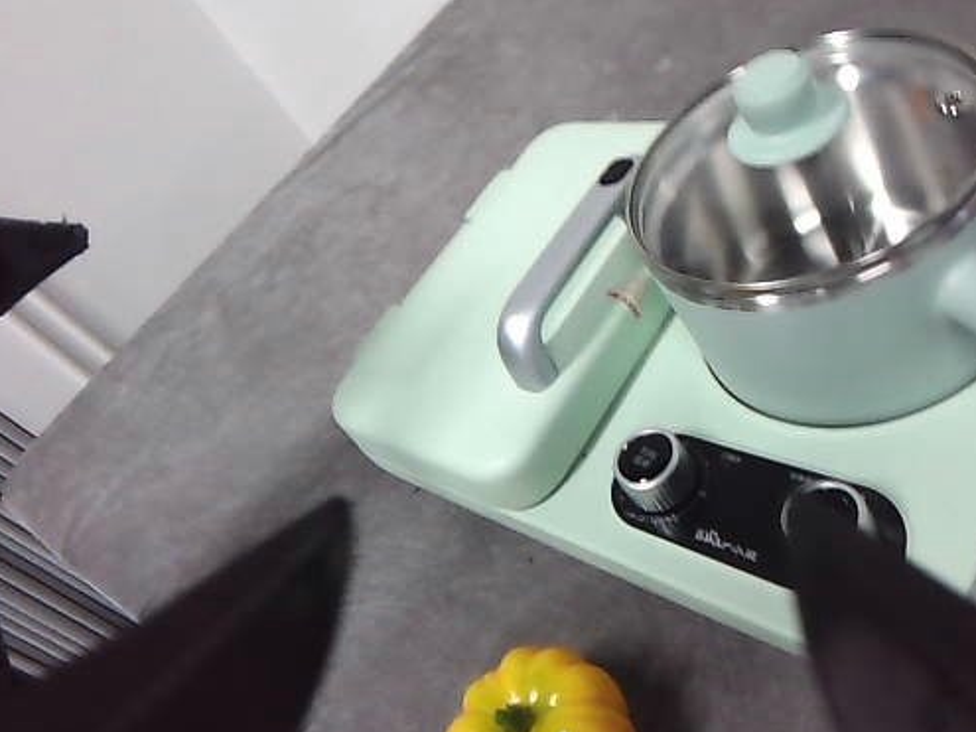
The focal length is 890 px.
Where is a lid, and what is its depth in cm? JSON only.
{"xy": [844, 152], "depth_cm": 35.6}
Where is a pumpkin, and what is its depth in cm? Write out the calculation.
Position in the image: (541, 721)
Edge pixels: (458, 716), (627, 716)
Apparent span = 627 - 458 = 169 px
Real span ≈ 7.3 cm
Distance = focal length · real span / apparent span = 890 · 7.3 / 169 = 38.4 cm
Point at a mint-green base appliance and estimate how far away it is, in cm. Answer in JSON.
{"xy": [426, 399], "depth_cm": 47.4}
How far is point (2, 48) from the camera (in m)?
1.325
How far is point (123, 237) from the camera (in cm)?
151.1
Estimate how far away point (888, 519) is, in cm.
34.0
